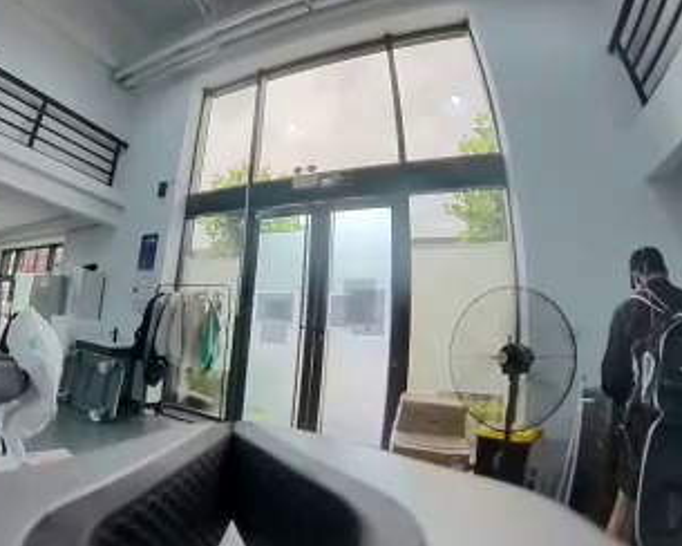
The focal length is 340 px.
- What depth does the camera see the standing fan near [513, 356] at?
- 1959 mm
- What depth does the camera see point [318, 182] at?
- 3532 mm
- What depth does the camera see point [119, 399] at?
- 3012 mm
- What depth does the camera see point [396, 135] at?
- 3480 mm
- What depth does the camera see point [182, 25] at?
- 4201 mm
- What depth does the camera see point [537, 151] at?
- 2857 mm
